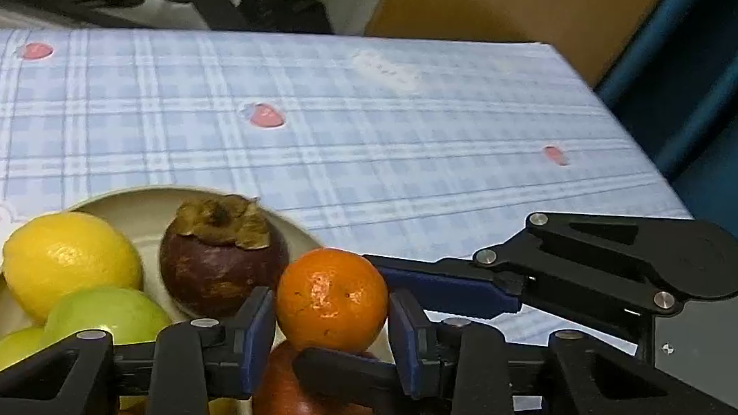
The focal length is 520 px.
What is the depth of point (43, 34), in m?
0.315
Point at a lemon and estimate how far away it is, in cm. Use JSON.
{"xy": [70, 257], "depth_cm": 17.0}
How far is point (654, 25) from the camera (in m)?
0.535
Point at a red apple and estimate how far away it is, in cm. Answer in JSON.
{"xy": [311, 409], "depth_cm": 16.0}
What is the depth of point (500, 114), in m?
0.433
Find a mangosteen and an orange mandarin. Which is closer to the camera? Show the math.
Mangosteen: pixel (222, 264), depth ≈ 19.1 cm
Orange mandarin: pixel (332, 299), depth ≈ 14.5 cm
Comparison: 14.5 < 19.1
Closer: orange mandarin
